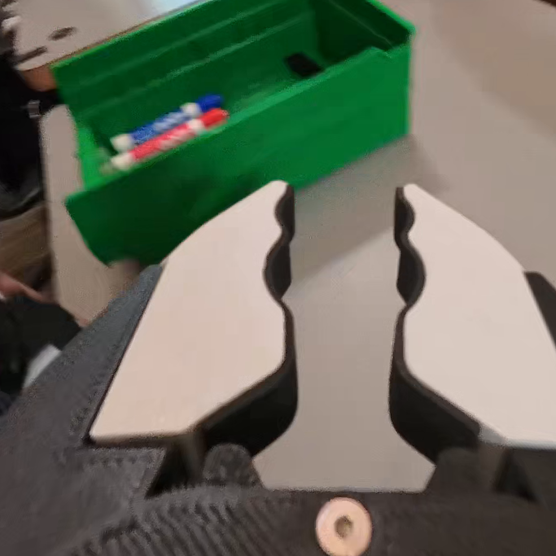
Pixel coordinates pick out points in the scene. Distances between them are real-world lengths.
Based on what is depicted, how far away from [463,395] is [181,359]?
0.148 feet

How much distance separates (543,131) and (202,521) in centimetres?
40.4

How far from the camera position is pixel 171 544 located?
0.182ft

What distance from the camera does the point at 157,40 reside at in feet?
1.477

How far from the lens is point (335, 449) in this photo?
28.0cm

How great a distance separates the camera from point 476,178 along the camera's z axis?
34.5 cm

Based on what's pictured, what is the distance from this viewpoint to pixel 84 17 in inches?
26.01

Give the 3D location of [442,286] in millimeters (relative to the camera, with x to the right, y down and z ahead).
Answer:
(33, 1, 88)

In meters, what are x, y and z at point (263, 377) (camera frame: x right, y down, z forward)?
(-0.001, 0.015, 0.076)

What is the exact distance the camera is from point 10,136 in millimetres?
977

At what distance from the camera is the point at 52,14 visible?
0.696 metres

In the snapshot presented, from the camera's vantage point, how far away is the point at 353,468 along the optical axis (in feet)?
0.890

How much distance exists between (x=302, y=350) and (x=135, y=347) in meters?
0.243

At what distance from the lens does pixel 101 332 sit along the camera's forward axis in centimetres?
8.6

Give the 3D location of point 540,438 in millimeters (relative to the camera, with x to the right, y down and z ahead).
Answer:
(37, 22, 63)
